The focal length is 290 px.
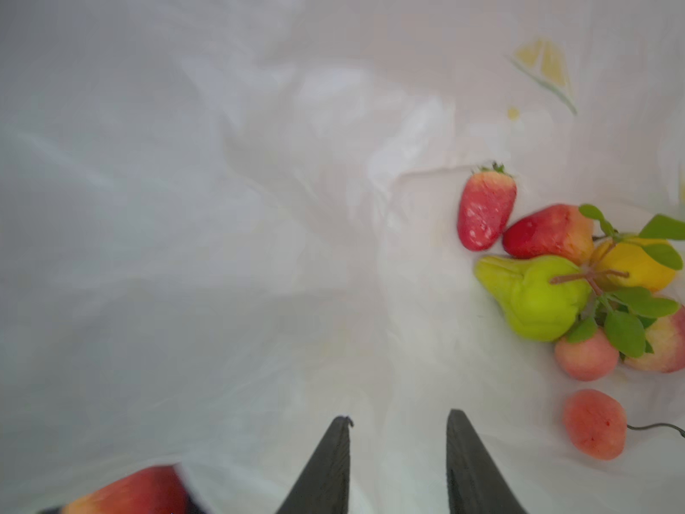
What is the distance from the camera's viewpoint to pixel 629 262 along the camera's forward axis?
0.20 m

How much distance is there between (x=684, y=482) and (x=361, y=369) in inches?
9.42

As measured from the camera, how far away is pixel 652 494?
16.7 centimetres

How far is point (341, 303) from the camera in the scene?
0.27 m

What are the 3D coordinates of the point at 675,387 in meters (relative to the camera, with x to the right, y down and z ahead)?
(0.263, 0.096, 0.192)

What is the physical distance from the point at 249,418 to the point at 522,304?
233 mm

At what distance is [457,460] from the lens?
0.230 ft

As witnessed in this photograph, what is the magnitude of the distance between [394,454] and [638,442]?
18.0 cm

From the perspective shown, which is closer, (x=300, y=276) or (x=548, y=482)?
(x=548, y=482)

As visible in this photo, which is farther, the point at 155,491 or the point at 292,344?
the point at 292,344

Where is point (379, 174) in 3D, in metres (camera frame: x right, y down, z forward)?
(0.045, -0.089, 0.332)

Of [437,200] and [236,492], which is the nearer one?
[236,492]

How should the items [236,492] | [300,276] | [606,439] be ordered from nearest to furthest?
[606,439]
[236,492]
[300,276]

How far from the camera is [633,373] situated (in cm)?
20.2

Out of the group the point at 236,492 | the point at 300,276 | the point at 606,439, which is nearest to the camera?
the point at 606,439

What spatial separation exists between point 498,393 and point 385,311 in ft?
0.36

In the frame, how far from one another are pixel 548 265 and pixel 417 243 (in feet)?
0.39

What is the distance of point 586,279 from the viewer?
20.0cm

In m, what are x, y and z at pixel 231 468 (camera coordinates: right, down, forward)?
(-0.082, 0.149, 0.225)

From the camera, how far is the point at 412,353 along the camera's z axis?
240 millimetres

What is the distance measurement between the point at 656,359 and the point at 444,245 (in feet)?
0.60

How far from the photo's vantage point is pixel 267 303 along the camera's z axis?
0.28 m

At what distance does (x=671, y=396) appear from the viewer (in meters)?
0.19
